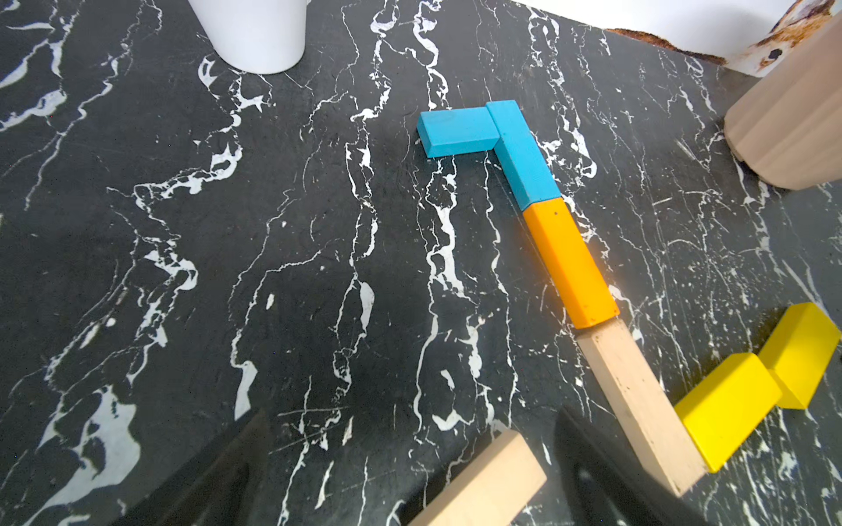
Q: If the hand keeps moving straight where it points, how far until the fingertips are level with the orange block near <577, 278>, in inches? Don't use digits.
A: four inches
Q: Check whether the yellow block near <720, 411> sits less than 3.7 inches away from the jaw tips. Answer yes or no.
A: no
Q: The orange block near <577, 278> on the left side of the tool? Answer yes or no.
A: no
